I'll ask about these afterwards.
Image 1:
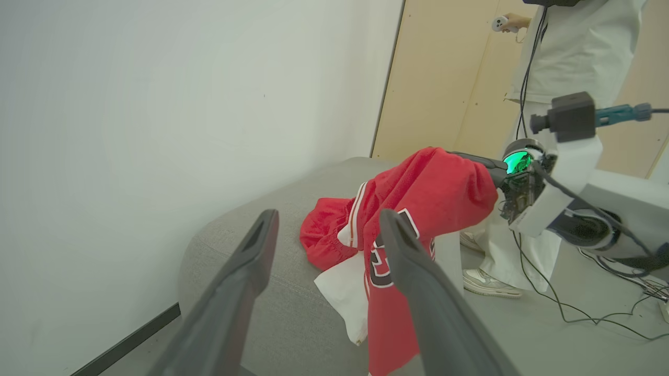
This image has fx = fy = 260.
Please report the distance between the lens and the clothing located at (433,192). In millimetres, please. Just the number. 245
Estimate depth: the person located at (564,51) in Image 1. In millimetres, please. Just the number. 743
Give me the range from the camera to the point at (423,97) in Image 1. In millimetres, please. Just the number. 1756
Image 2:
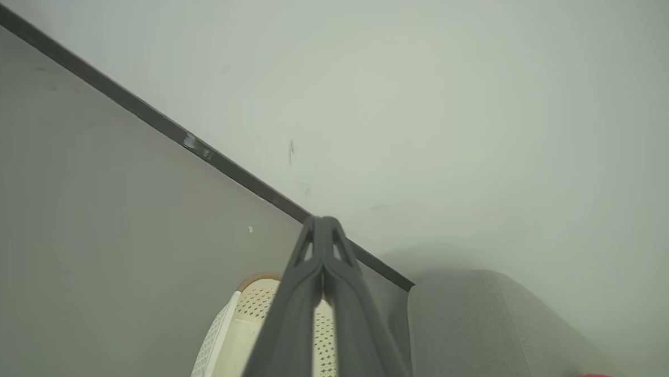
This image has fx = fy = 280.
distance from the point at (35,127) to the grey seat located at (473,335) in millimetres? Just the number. 875
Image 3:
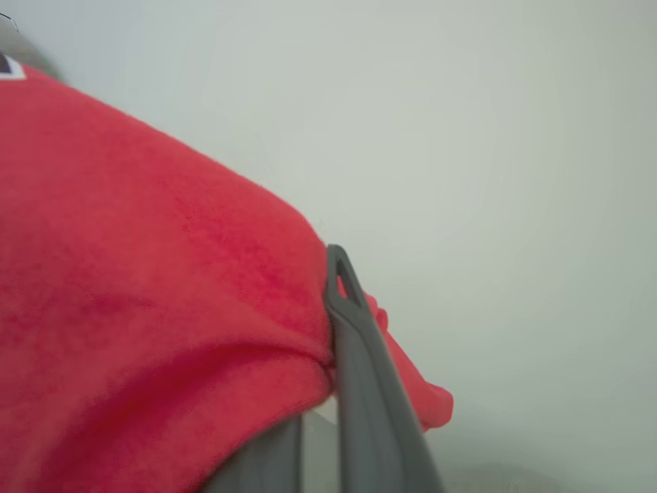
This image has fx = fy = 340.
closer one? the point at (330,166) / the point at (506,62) point at (506,62)
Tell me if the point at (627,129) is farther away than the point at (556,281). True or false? False.
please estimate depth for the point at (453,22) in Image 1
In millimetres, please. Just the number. 1576
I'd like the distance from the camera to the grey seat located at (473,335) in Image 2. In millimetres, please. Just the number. 504
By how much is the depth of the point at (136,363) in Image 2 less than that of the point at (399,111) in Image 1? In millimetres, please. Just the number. 1449
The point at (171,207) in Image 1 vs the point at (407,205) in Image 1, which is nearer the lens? point at (407,205) in Image 1
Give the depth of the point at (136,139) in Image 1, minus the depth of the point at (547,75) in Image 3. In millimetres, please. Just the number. 89
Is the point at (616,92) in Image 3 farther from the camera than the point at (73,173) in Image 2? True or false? False.
